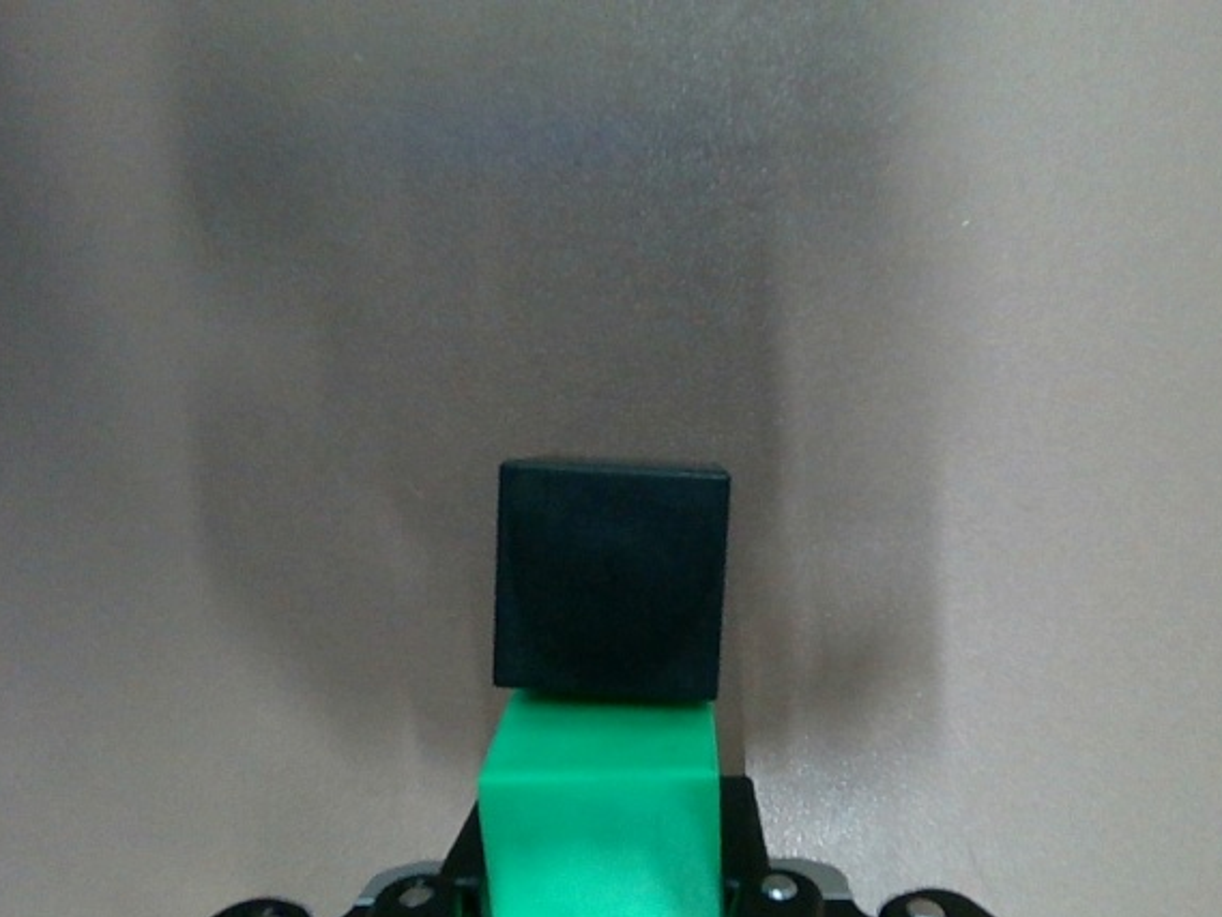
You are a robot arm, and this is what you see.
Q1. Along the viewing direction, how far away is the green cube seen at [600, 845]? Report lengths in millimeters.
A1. 119 mm

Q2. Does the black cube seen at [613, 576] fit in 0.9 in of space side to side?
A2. no

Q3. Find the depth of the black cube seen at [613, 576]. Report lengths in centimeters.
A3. 13.3 cm

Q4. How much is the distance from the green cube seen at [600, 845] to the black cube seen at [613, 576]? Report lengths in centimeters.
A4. 4.0 cm

